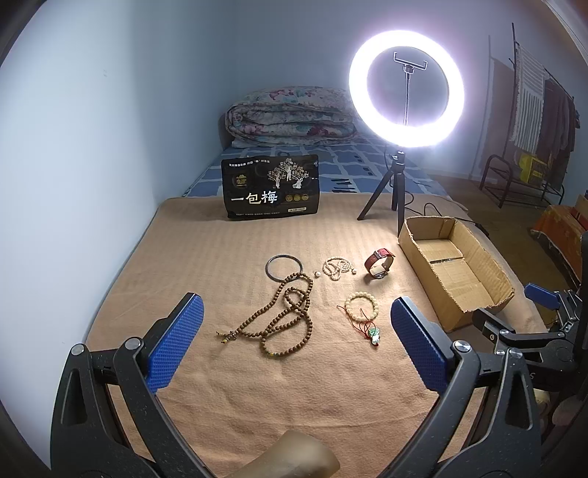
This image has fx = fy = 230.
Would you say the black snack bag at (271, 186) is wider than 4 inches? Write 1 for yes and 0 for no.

1

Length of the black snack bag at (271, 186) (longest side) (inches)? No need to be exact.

Roughly 9 inches.

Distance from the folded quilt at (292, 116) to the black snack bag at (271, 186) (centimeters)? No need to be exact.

Roughly 73 centimeters.

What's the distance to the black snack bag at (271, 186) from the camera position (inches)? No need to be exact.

Roughly 21 inches.

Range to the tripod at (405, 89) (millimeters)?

Roughly 359 millimeters.

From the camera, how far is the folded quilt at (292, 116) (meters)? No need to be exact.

Roughly 1.07 meters.

